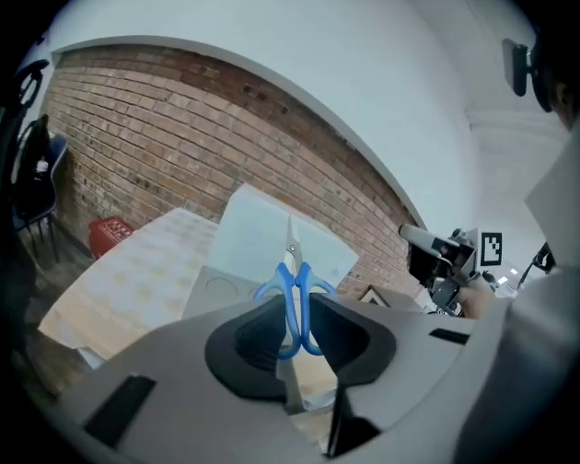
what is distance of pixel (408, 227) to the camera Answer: The depth is 19.7 centimetres.
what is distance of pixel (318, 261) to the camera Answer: The depth is 44.1 centimetres.
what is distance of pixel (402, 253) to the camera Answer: The depth is 115.2 centimetres.
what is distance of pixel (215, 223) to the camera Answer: The depth is 66.1 centimetres.
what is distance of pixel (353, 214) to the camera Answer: The depth is 81.9 centimetres.
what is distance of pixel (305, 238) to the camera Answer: The depth is 39.5 centimetres.
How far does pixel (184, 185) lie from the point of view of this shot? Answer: 55.1 centimetres.
